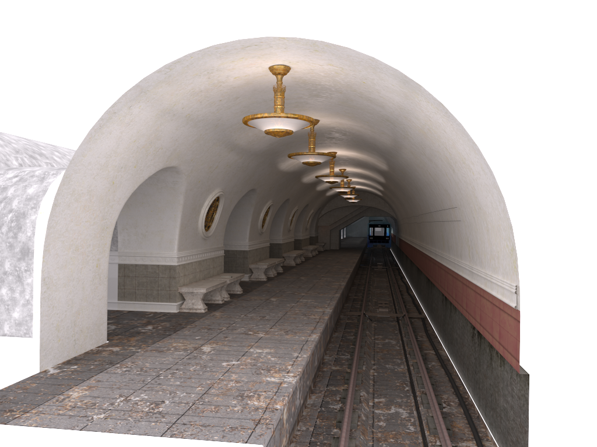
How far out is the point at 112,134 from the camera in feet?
22.1

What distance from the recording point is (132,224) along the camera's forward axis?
10.8 meters

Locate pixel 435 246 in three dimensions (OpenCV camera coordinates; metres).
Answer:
(3.54, 0.60, 13.40)

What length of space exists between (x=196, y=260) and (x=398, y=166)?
5.54 metres

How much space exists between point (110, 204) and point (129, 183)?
47 cm

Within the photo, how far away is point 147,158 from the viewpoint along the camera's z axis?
8.01 metres

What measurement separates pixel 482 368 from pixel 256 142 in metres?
6.52

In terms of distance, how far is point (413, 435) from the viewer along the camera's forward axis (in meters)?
7.40

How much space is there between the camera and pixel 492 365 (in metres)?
7.21

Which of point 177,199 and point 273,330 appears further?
point 177,199

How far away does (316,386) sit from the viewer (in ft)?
30.1

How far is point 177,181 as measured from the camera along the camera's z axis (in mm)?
9972

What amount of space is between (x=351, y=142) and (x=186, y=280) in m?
5.37

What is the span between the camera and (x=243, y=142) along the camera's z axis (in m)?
10.9

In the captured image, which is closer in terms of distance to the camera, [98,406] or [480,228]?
[98,406]

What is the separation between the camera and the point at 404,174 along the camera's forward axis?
13.5 metres

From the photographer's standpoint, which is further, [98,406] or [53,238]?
[53,238]

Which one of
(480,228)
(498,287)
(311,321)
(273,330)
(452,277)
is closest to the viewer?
(498,287)

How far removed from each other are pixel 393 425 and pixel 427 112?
461cm

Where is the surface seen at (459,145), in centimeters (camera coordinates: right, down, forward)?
(197, -95, 630)

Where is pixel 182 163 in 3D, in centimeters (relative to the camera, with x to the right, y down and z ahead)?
(-209, -109, 934)

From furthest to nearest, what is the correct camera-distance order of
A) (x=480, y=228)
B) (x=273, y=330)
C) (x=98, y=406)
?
(x=273, y=330) → (x=480, y=228) → (x=98, y=406)

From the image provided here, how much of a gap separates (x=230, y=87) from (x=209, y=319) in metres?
4.52
